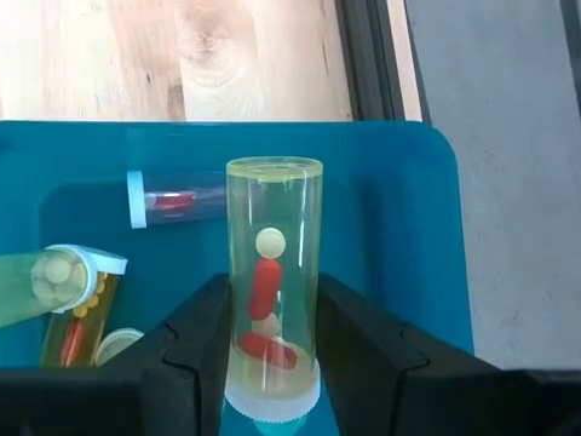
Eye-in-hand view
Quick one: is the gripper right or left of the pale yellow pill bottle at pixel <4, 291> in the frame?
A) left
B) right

B

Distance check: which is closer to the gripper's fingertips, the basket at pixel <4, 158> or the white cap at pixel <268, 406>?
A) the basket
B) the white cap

B

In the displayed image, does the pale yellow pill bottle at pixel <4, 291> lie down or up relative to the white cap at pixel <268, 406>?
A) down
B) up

B

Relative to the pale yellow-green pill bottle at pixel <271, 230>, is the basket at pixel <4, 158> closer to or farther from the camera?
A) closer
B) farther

B

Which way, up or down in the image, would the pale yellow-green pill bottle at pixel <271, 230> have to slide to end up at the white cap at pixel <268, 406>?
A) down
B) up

A

